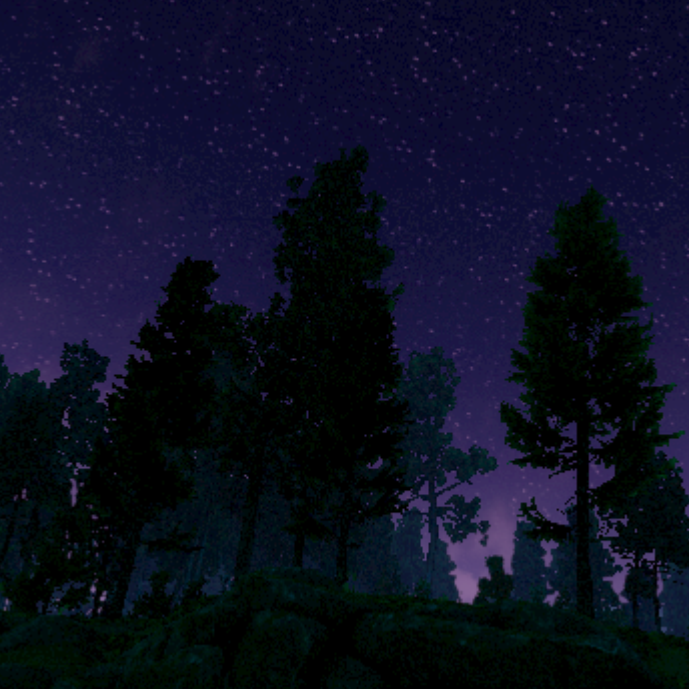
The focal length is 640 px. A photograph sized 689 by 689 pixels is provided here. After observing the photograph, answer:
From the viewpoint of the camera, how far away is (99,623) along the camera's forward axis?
68.9 feet

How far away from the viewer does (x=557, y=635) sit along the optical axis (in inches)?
469

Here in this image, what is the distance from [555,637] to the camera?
1175cm

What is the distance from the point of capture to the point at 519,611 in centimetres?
1378

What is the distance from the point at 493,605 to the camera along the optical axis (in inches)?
575

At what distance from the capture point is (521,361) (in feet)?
73.6

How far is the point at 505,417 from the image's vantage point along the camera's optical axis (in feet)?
68.4

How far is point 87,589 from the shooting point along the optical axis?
31852mm

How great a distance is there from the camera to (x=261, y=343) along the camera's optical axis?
4913 cm

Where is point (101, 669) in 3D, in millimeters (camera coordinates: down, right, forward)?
(8556, -6347, 15685)
